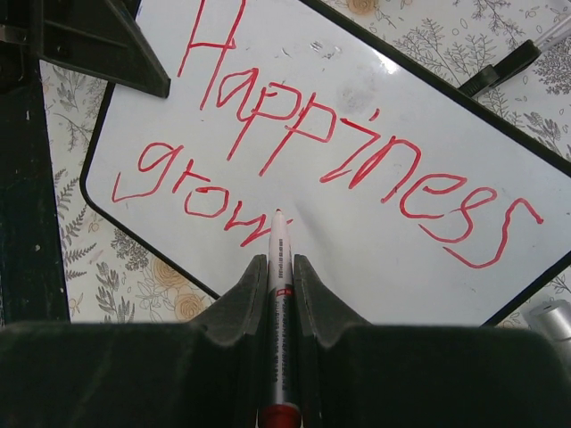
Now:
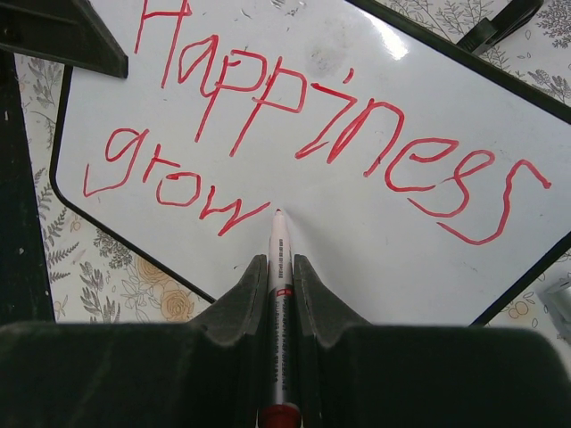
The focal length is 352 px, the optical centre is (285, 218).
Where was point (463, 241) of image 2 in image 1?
[465, 264]
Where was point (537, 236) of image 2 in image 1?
[529, 264]
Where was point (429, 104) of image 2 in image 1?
[443, 145]
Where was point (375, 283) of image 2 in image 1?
[383, 298]
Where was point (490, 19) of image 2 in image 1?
[493, 65]
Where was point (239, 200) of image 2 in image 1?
[264, 215]
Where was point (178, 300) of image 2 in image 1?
[192, 304]
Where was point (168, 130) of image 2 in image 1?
[202, 148]
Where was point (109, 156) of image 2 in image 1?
[141, 167]
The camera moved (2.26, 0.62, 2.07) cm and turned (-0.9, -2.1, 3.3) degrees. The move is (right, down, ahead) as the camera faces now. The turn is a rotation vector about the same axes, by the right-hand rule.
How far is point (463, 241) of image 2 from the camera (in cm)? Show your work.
In image 1: (465, 264)
Lens distortion: small
With the camera's turn undone = (465, 264) rotated by (0.9, 2.1, -3.3) degrees = (484, 248)
Disparity in x = 484 - 463 = 21 px
Pixels from centre = 484 - 285 = 199 px
Depth = (focal length * move right - pixels from centre * move ahead) / disparity = (352 * 2.26 - 199 * 2.07) / 21 = (795.52 - 411.93) / 21 = 383.59 / 21 = 18.3 cm
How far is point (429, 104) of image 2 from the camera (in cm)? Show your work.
In image 1: (443, 145)
Lens distortion: small
With the camera's turn undone = (443, 145) rotated by (0.9, 2.1, -3.3) degrees = (455, 128)
Disparity in x = 455 - 429 = 26 px
Pixels from centre = 455 - 285 = 170 px
Depth = (focal length * move right - pixels from centre * move ahead) / disparity = (352 * 2.26 - 170 * 2.07) / 26 = (795.52 - 351.9) / 26 = 443.62 / 26 = 17.1 cm
